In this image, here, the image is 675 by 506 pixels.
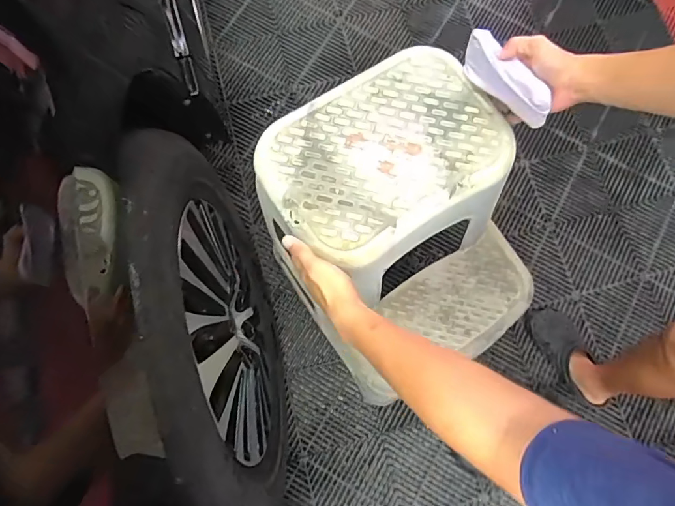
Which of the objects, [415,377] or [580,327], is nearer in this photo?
[415,377]

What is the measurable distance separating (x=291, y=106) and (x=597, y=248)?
3.220 feet

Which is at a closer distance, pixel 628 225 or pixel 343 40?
pixel 628 225

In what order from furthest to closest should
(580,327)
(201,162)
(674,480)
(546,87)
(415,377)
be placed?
(580,327) → (201,162) → (546,87) → (415,377) → (674,480)

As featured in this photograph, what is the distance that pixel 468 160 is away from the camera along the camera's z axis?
0.581 meters

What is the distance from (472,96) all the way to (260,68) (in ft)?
3.151

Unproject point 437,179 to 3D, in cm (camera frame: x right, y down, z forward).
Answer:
(13.6, -9.9, 57.6)

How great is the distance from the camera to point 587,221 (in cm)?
119.1

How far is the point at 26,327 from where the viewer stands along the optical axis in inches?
37.14

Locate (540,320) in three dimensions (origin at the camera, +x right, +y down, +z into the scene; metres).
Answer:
(0.529, 0.176, 1.099)

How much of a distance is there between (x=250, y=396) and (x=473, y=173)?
1.790 ft

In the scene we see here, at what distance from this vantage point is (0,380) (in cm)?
91.5

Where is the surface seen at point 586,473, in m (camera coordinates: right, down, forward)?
(0.138, 0.122, 0.231)

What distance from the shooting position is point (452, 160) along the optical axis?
1.911 feet

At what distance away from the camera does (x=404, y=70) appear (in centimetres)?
61.8

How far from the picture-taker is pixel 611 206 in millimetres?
1199

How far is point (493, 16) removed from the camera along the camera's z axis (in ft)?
4.497

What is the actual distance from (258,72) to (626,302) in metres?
1.269

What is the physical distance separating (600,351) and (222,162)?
116.7cm

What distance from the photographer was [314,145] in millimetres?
600

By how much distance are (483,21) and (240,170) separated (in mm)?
925

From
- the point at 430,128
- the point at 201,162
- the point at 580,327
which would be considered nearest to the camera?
the point at 430,128
